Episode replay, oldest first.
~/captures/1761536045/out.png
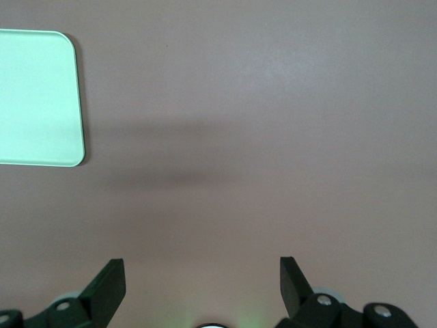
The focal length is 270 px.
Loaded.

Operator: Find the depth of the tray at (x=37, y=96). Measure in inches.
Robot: ~21.2 inches
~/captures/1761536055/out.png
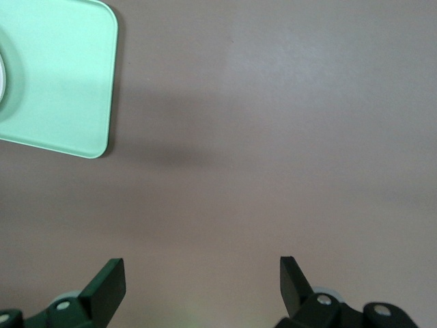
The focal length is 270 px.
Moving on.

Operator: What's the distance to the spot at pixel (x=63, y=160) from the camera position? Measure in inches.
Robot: ~20.1 inches
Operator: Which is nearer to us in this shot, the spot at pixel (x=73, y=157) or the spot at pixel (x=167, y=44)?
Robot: the spot at pixel (x=167, y=44)
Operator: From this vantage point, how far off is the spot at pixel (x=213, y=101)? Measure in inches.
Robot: ~18.1 inches
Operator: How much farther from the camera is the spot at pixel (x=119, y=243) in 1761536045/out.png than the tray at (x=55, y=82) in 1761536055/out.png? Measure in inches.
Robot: 6.4 inches
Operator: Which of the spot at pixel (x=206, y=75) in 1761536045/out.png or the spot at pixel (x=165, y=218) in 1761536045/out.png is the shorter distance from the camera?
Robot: the spot at pixel (x=206, y=75) in 1761536045/out.png
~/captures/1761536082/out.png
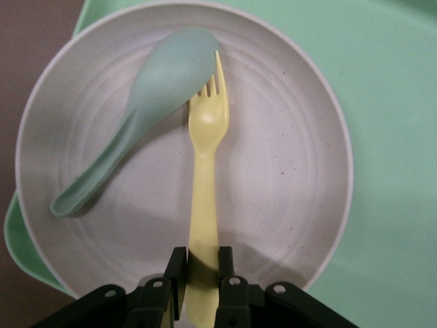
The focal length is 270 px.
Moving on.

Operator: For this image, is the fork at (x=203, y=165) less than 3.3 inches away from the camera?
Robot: no
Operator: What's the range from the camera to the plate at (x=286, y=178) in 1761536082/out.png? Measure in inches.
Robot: ~6.8 inches
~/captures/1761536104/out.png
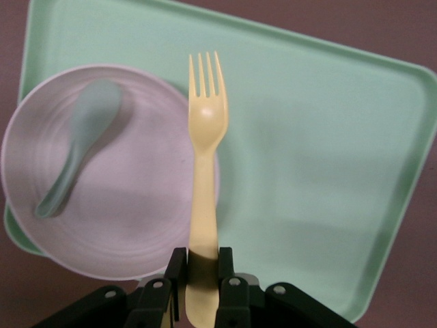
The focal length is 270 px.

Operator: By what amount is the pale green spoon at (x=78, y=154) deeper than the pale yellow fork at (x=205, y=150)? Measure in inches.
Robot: ~3.8 inches
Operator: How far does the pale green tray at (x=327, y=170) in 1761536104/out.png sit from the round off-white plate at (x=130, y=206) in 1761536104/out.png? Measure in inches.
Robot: ~7.9 inches
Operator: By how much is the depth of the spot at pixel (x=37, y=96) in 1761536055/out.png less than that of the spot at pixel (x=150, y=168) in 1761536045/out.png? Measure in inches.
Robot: 3.9 inches
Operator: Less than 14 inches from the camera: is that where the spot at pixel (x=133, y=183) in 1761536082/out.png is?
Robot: yes
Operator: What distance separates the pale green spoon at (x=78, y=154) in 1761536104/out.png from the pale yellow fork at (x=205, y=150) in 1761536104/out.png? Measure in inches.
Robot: ~6.3 inches
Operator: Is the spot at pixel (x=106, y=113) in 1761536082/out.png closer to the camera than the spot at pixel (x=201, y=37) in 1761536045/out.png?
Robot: yes
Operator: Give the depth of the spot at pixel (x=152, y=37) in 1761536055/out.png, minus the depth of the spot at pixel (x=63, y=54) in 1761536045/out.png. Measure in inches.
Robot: -3.1 inches
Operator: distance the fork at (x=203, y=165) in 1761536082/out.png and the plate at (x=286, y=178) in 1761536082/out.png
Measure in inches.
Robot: ~2.2 inches
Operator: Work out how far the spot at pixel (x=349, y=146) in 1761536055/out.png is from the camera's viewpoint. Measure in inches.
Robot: ~18.6 inches
